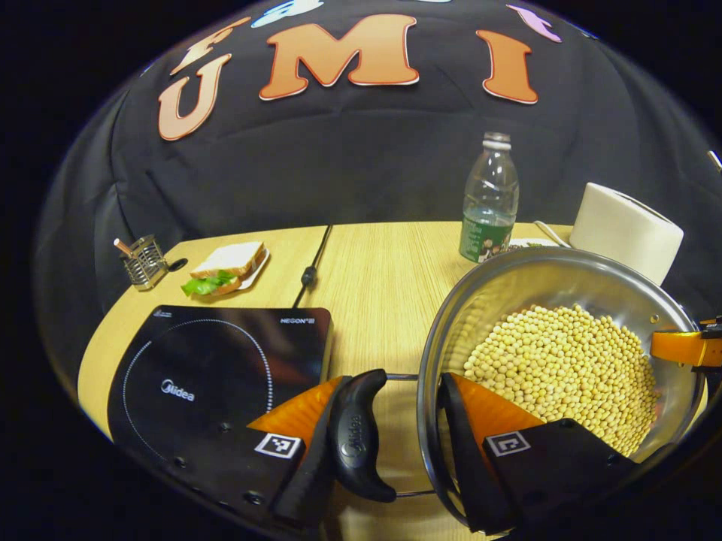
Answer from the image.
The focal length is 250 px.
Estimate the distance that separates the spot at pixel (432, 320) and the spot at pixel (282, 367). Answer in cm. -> about 17.0 cm
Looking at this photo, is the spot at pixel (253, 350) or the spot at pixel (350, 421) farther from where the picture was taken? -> the spot at pixel (253, 350)
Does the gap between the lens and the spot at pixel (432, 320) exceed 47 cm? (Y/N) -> N
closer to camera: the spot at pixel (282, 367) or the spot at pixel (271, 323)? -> the spot at pixel (282, 367)
